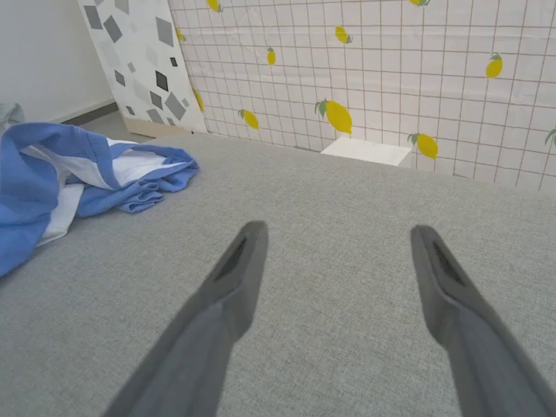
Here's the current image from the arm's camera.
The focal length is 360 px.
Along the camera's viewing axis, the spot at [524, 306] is 21.6cm out.
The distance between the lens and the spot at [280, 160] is 47.0cm.
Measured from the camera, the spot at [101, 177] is 38.9cm away.
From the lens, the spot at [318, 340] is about 22.9cm away.
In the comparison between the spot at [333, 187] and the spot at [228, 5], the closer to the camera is the spot at [333, 187].
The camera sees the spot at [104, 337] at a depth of 26.9cm.
